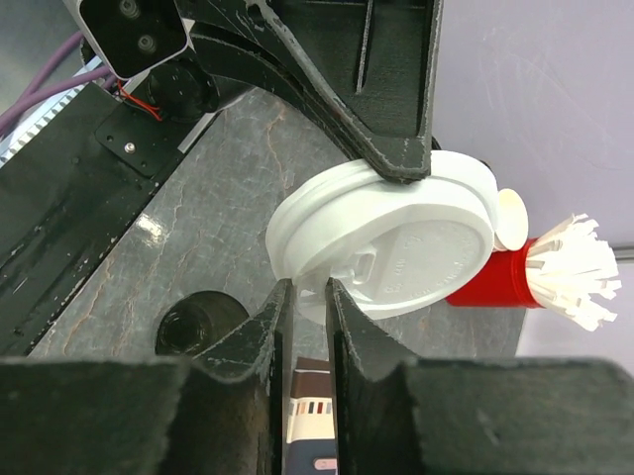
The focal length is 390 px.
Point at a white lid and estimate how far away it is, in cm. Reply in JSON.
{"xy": [403, 246], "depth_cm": 13.7}
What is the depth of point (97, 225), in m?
0.387
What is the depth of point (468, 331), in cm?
68.9
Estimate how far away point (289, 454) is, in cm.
46.9
